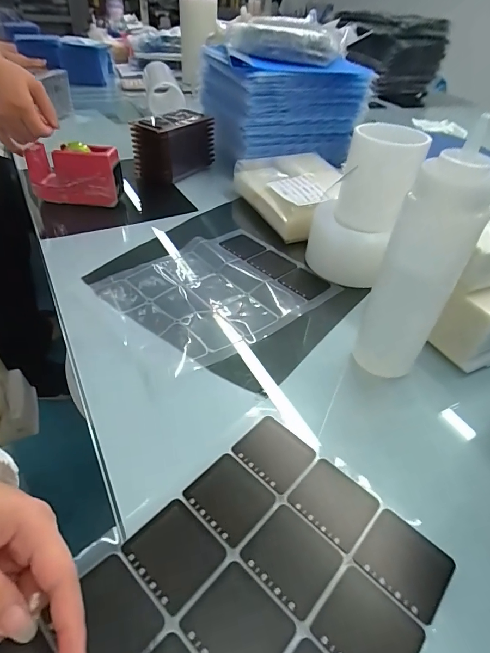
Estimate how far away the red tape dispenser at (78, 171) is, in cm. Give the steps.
Edges: (29, 177), (121, 182)
Real size ≈ 14.8 cm
Apparent size = sqrt((121 - 29)^2 + (182 - 177)^2) = 92 px
Focal length ≈ 390 px
Distance = focal length * real size / apparent size = 390 * 14.8 / 92 = 62.7 cm
